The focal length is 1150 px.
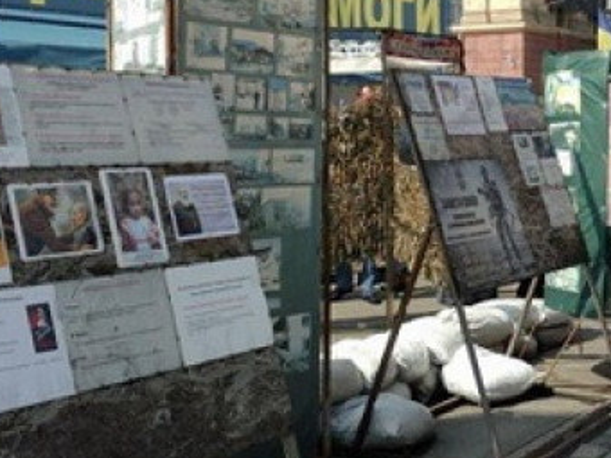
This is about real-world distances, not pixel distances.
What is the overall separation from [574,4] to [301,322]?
6133cm

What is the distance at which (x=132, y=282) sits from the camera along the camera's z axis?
3.80 meters

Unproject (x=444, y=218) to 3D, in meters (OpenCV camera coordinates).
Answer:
(0.69, -0.05, 5.65)

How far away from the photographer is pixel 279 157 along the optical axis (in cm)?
531

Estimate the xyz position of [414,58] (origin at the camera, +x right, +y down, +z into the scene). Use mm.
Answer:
(890, -1398, 9313)

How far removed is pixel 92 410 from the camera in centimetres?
359

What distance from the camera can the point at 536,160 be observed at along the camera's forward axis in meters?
6.77

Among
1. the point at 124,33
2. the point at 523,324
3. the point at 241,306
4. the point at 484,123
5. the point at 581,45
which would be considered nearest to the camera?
the point at 241,306

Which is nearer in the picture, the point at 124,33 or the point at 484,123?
the point at 124,33

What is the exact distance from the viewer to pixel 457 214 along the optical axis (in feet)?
18.9

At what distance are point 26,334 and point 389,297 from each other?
4256 millimetres

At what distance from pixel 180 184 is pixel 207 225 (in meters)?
0.18

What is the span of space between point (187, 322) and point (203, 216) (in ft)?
1.36

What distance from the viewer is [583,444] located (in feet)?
19.9

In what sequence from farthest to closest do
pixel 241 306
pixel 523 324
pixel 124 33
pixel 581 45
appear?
pixel 581 45 → pixel 523 324 → pixel 124 33 → pixel 241 306

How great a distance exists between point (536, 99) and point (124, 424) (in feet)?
14.1

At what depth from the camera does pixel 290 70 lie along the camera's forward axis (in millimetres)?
5361

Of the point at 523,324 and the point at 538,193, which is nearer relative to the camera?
the point at 538,193

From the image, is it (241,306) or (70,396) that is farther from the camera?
(241,306)

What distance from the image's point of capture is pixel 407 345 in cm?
687

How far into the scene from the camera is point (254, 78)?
17.0 ft

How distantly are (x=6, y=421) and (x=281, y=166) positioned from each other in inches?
89.7

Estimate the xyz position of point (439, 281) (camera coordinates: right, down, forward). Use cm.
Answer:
(123, 48, 1051)
